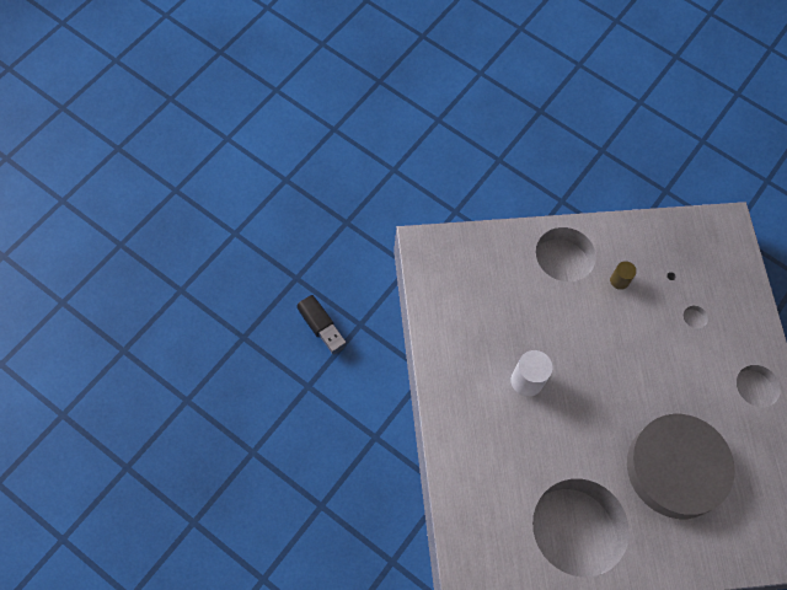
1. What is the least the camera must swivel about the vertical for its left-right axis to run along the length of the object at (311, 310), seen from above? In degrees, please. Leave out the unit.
55
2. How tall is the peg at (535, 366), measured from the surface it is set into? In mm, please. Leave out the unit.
21
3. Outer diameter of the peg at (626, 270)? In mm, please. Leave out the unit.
10
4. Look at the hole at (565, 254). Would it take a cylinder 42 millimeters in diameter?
no
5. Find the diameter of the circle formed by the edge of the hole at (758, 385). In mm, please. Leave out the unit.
21
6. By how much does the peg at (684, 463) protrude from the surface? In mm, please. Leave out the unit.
10
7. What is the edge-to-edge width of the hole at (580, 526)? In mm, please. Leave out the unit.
43
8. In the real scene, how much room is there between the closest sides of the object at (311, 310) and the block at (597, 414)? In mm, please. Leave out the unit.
30
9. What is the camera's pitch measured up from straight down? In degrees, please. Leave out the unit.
24
